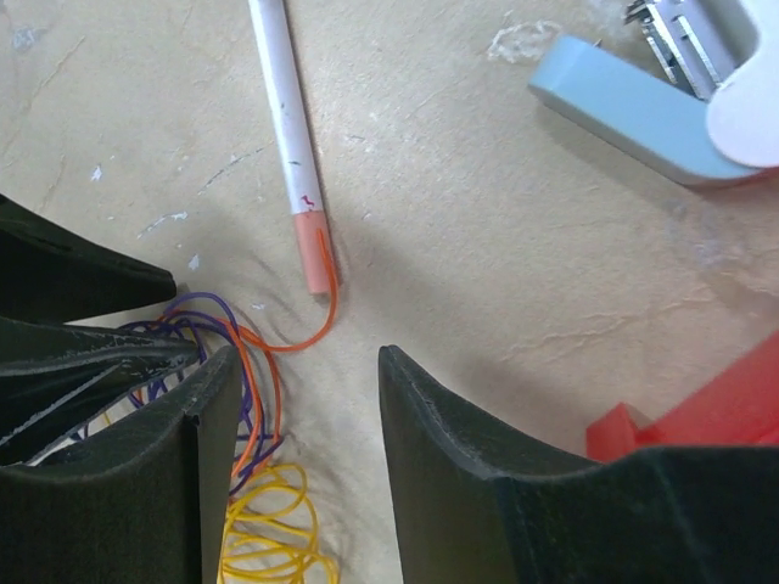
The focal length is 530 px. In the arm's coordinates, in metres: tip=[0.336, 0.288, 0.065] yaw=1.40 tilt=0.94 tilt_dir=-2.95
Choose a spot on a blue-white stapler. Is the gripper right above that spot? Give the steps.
Blue-white stapler: pixel (690, 97)
Where the gripper would land: (373, 335)
Offset right in the picture ≈ 0.093 m
Offset up in the picture ≈ 0.067 m
Picture right, in the arm's axes = (cos(yaw), sin(yaw)) = (cos(1.40), sin(1.40)) = (0.170, 0.985)
Picture up, in the arm's axes = (-sin(yaw), cos(yaw)) = (-0.985, 0.170)
Move = offset right * picture right + offset up * picture up = 0.093 * (0.170, 0.985) + 0.067 * (-0.985, 0.170) = (-0.050, 0.103) m
New position = tip + move = (0.336, 0.288) + (-0.050, 0.103) = (0.286, 0.391) m
Length of the move = sqrt((-0.050)^2 + 0.103^2) = 0.114 m
Lined up (within 0.02 m)? 0.114 >= 0.02, so no
